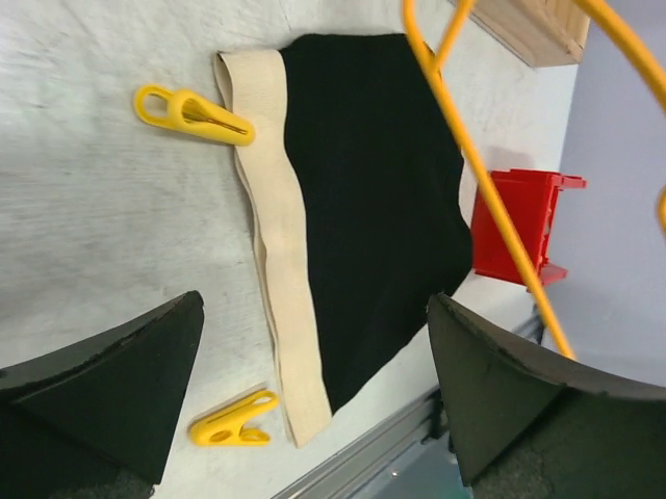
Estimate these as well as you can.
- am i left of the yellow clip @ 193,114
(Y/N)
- N
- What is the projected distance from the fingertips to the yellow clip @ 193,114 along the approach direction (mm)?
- 82 millimeters
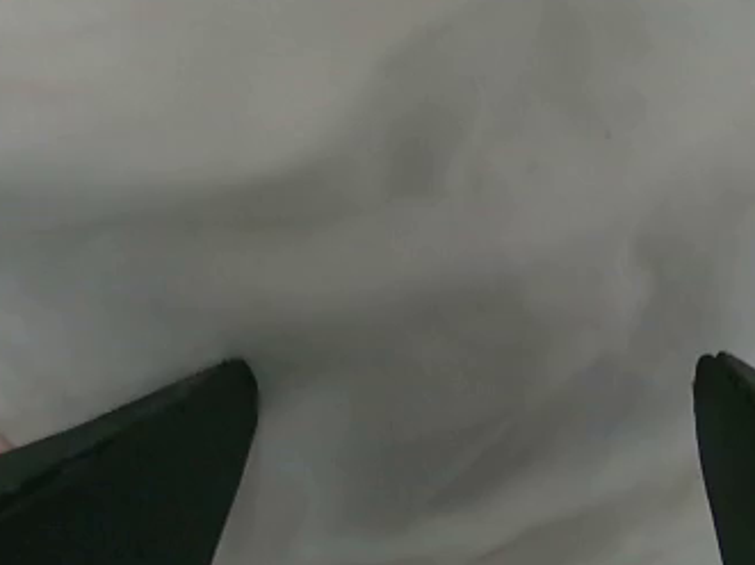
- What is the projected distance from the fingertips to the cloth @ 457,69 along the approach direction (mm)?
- 35 millimeters
